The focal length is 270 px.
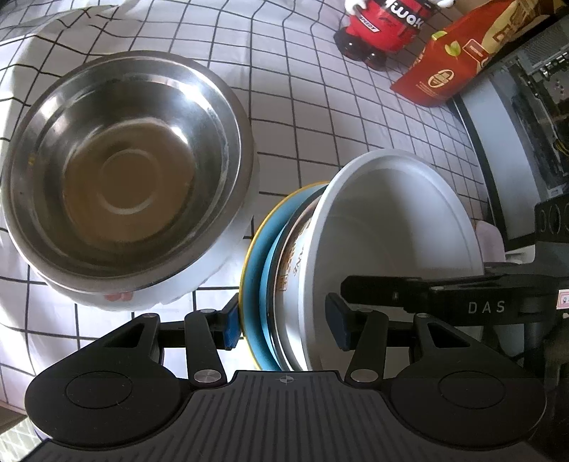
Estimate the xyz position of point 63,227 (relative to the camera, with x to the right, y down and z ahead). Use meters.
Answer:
(-0.159, -0.006, 0.136)

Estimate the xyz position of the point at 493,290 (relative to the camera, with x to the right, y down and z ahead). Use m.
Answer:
(0.101, 0.027, 0.098)

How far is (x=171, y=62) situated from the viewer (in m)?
0.151

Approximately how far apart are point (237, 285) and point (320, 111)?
0.698 ft

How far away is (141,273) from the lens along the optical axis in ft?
0.388

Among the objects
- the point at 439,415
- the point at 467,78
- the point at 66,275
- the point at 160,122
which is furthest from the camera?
the point at 467,78

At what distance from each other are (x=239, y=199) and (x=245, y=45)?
0.243m

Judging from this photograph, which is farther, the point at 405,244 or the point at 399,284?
the point at 405,244

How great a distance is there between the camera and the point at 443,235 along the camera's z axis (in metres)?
0.153

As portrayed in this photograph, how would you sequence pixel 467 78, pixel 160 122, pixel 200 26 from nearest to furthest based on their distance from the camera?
pixel 160 122 → pixel 200 26 → pixel 467 78

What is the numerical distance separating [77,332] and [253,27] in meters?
0.397

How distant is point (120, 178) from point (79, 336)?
0.125m

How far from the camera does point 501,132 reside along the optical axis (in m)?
0.341

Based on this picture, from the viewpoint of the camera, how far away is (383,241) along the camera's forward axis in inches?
6.69

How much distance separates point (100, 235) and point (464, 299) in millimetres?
232

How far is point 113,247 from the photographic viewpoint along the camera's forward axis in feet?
0.518

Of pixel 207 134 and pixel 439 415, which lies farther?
pixel 207 134

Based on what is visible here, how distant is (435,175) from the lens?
134 mm

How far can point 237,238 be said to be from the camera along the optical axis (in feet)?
0.530

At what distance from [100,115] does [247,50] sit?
0.634 ft

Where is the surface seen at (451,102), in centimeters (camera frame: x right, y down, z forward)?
(35.0, -28.5, 43.1)

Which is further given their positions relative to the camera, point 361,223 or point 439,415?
point 361,223

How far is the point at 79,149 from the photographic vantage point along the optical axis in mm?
151
